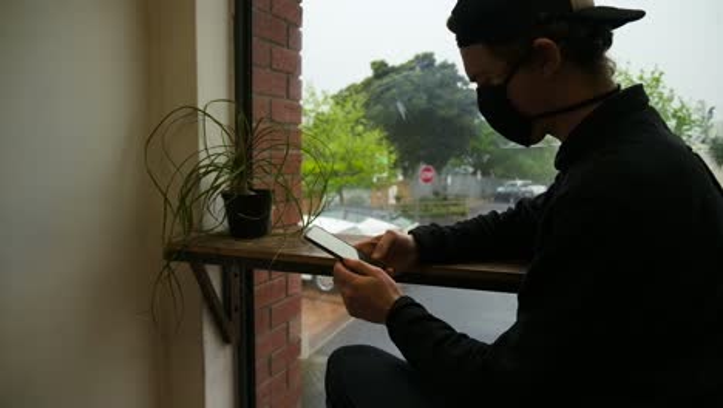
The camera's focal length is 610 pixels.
The scene depth at the black plant pot is one hundred twenty-eight centimetres.
The scene depth at the cap brim is ninety-five centimetres.
The scene depth at the green foliage at 210,176 is one hundred thirty-six centimetres.
The scene depth at point 314,115 is one hundred fifty-seven centimetres.
The scene depth at point 291,121 is one hundred fifty-seven centimetres.
The scene depth at point 651,186 is eighty-one centimetres.
